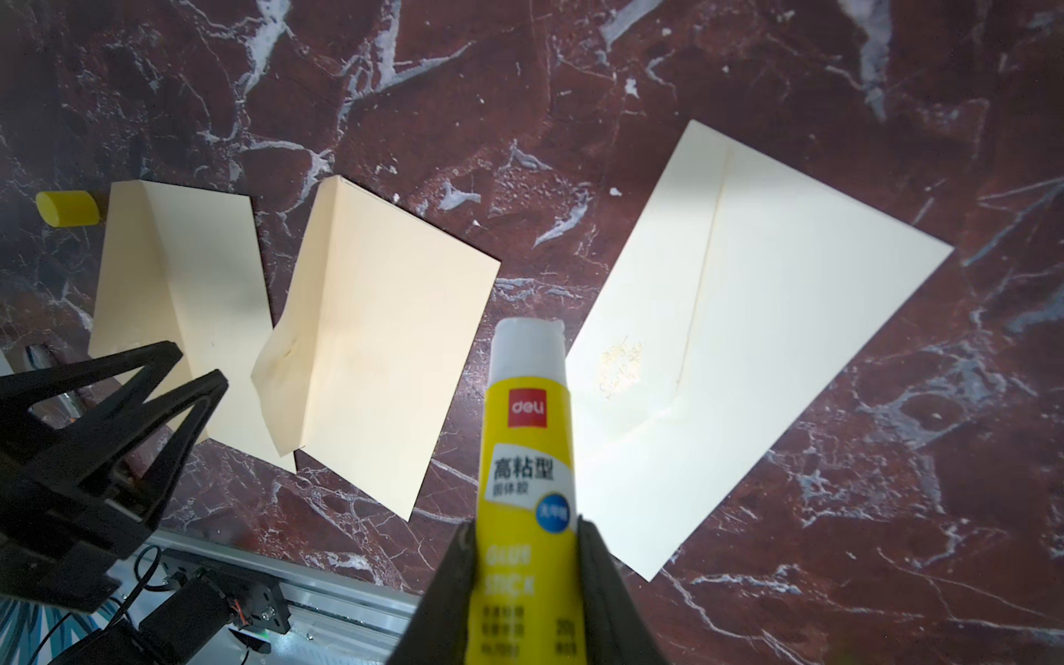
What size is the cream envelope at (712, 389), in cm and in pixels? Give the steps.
Real size: about 22.2 cm
Opposite edges: (623, 561), (821, 184)
Apparent size = sqrt((821 - 623)^2 + (561 - 184)^2) = 426 px
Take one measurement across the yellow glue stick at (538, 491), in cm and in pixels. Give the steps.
Real size: about 2.3 cm
Opposite edges: (478, 491), (574, 491)
Apparent size = 574 - 478 = 96 px
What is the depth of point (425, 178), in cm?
20.7
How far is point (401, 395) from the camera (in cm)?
26.3
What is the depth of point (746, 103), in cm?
15.2
